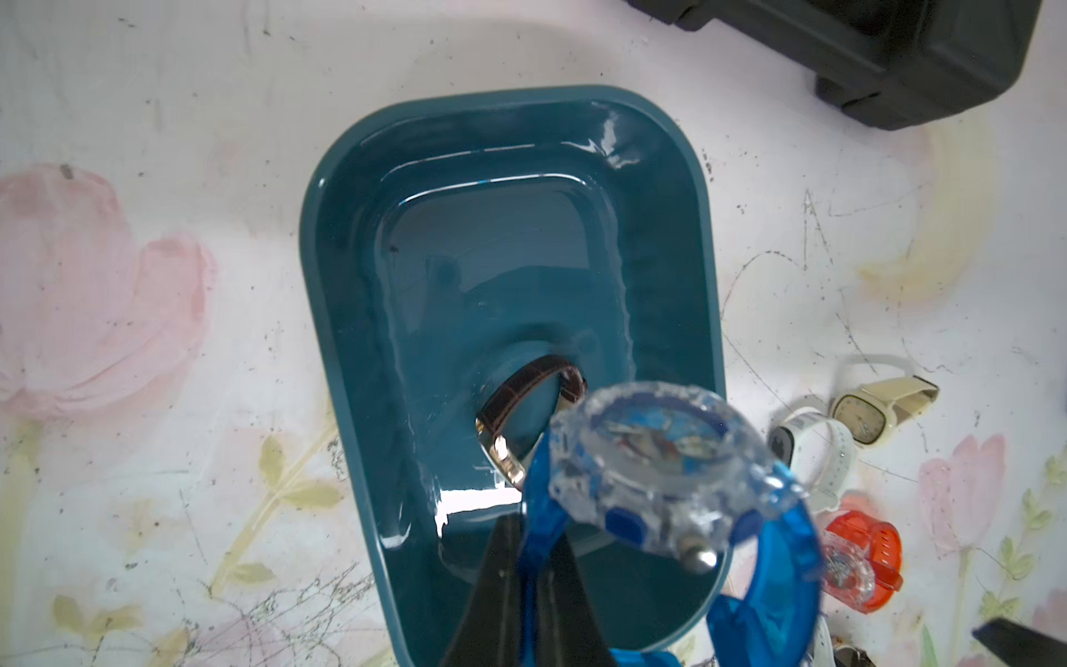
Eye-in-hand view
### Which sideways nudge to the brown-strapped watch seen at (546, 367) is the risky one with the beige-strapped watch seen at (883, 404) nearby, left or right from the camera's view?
right

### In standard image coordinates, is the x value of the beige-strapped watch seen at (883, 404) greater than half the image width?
yes

